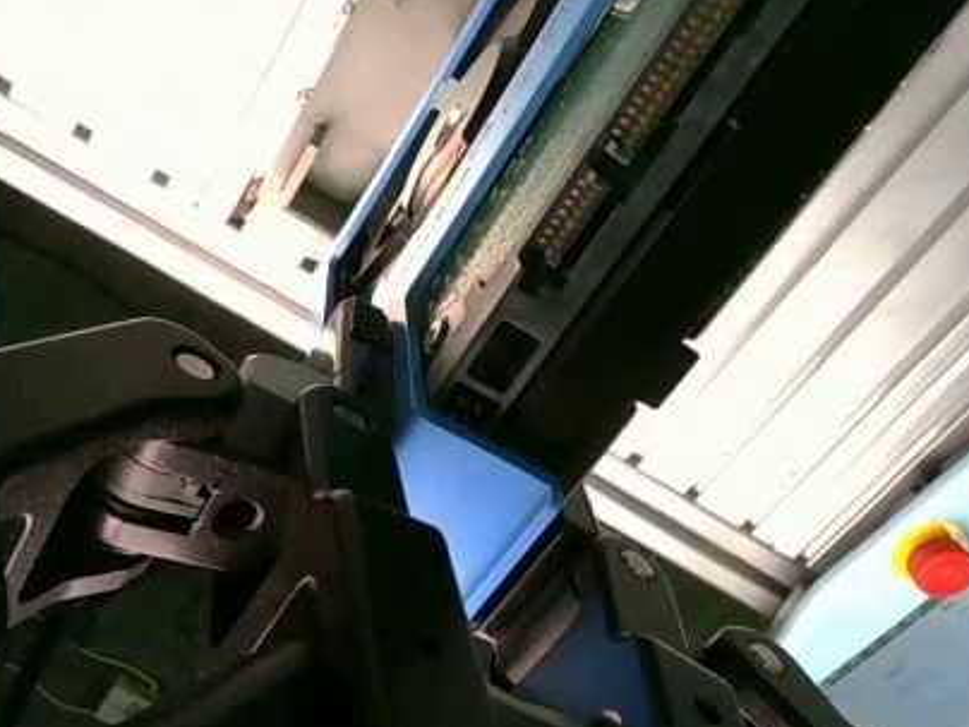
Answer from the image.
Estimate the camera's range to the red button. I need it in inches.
Around 18.2 inches.
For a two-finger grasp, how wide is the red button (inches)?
That'd be about 1.2 inches.
